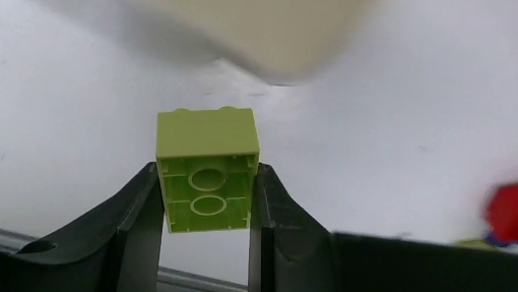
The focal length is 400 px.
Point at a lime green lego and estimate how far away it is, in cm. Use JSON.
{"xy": [208, 149], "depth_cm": 11.9}
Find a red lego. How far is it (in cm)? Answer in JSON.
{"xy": [513, 210], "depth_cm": 24.5}
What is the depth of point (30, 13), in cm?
15.3
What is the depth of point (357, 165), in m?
0.230
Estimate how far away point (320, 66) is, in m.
0.183
